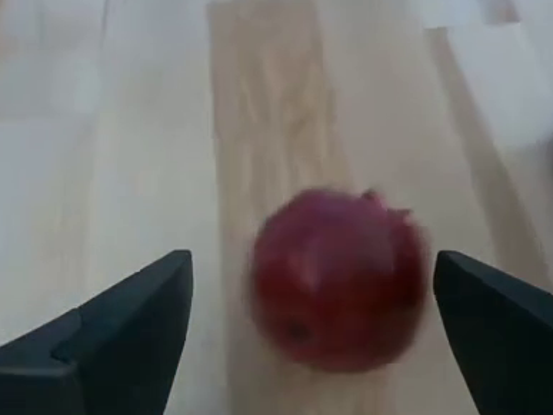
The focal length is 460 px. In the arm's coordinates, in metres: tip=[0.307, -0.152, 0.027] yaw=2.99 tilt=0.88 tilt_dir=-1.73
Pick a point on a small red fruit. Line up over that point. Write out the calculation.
Small red fruit: at (337, 276)
Where the gripper would land: (323, 271)
Error right in the image ≈ 0.003 m
Error up in the image ≈ -0.005 m
Image right, in the arm's axes = (cos(yaw), sin(yaw)) = (cos(2.99), sin(2.99)) = (-0.989, 0.151)
Image up, in the arm's axes = (-sin(yaw), cos(yaw)) = (-0.151, -0.989)
Move = error right × image right + error up × image up = 0.003 × (-0.989, 0.151) + (-0.005) × (-0.151, -0.989) = (-0.002, 0.005) m
Goal = tip + move = (0.307, -0.152) + (-0.002, 0.005) = (0.305, -0.147) m
Length of the move = √((-0.002)² + 0.005²) = 0.005 m
Lined up already (within 0.02 m)? 0.005 < 0.02, so yes
